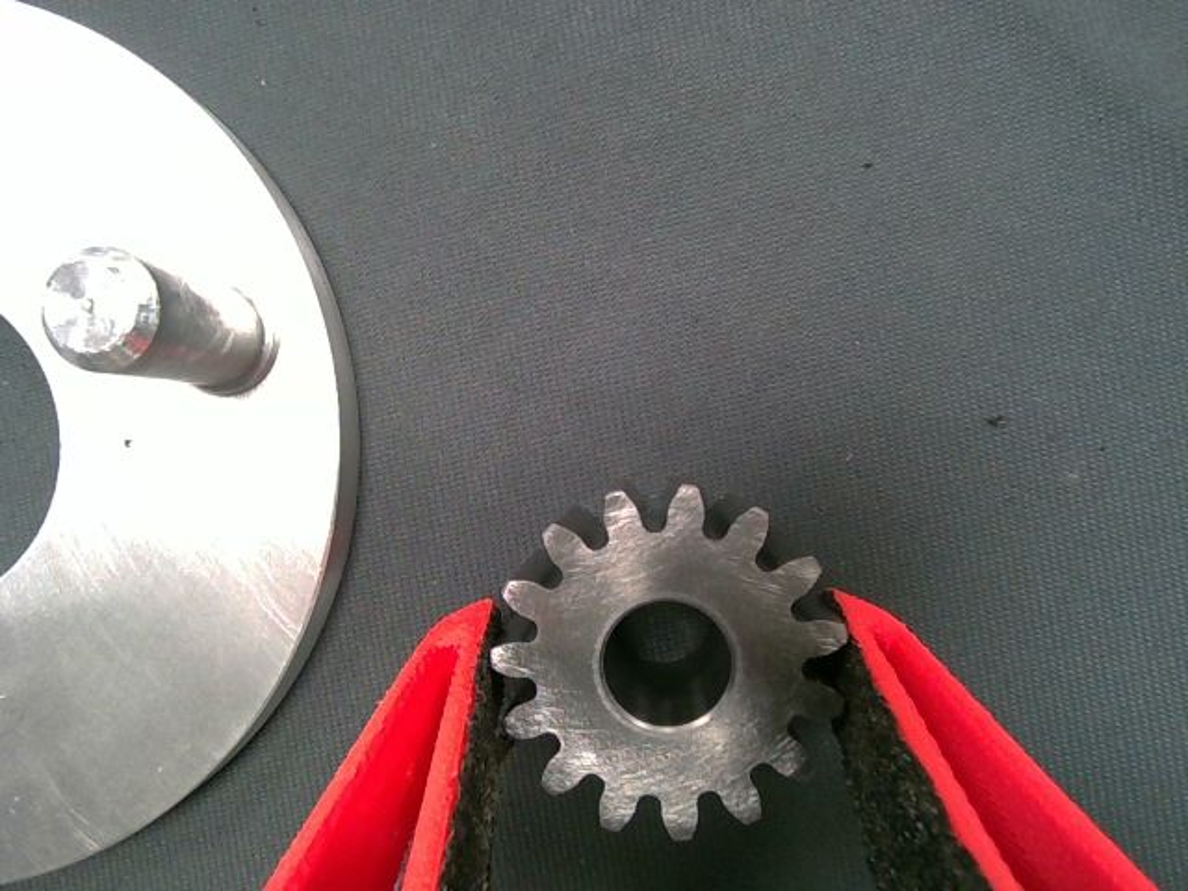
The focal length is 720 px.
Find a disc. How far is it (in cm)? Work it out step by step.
Location: (167, 557)
Edge pixels: (180, 88), (180, 800)
Size in pixels = 800 - 88 = 712 px
Real size: about 10.6 cm
Distance from the camera = focal length * real size / size in pixels = 720 * 10.6 / 712 = 10.7 cm
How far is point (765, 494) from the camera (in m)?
0.106
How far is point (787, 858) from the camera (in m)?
0.105
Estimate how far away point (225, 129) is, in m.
0.108
